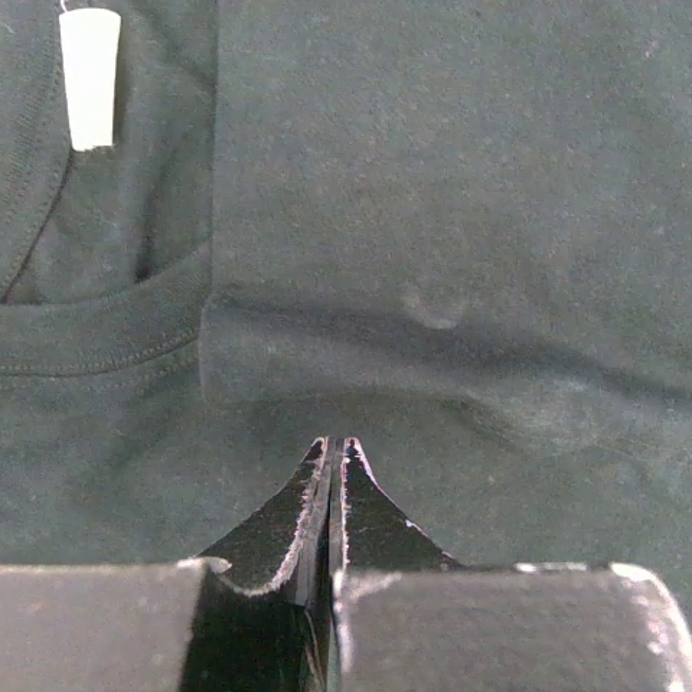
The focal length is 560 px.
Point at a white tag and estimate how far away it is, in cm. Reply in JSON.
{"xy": [91, 80], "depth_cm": 14.1}
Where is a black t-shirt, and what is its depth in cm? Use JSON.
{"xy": [476, 216], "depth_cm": 15.6}
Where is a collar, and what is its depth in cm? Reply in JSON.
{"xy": [30, 325], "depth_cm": 15.2}
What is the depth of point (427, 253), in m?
0.158
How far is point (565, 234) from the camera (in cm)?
15.8
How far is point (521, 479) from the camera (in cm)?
17.8
